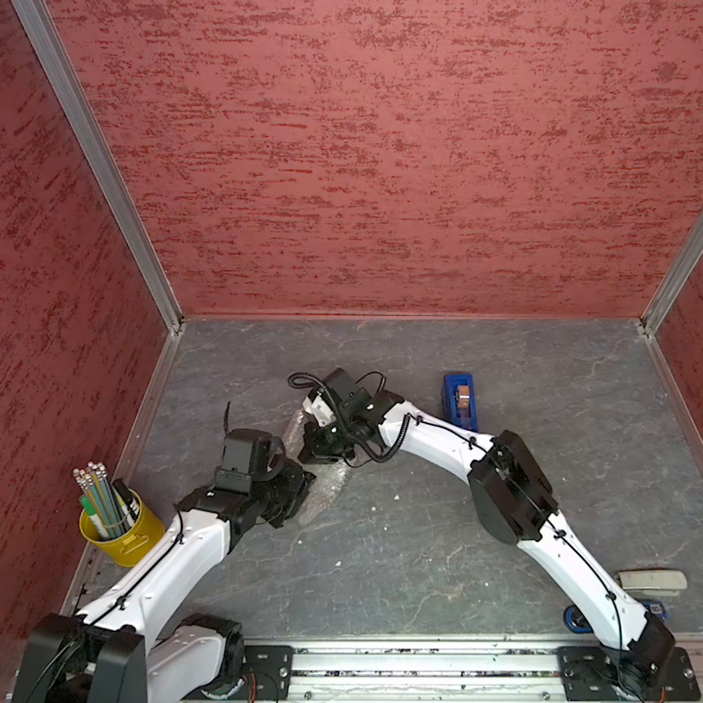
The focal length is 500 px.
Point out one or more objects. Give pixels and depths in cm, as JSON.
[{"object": "clear bubble wrap sheet", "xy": [328, 478], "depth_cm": 93.6}, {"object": "blue tape dispenser", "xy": [461, 403], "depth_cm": 100.4}, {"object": "aluminium mounting rail", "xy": [324, 674], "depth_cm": 76.6}, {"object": "bundle of pencils", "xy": [113, 510], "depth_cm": 80.4}]
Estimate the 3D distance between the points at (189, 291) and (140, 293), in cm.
12.0
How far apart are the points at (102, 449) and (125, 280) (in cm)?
35.6
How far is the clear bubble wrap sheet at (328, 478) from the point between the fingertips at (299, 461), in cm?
7.2
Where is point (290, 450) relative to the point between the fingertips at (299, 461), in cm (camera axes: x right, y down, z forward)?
-1.9, -2.2, -0.1
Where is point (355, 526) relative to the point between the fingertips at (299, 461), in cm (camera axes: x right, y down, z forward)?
11.3, 10.5, -6.2
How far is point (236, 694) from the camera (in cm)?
73.2
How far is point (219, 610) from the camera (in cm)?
81.4
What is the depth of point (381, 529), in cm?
90.0
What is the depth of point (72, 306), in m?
0.88
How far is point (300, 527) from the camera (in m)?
0.89
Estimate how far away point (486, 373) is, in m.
1.13
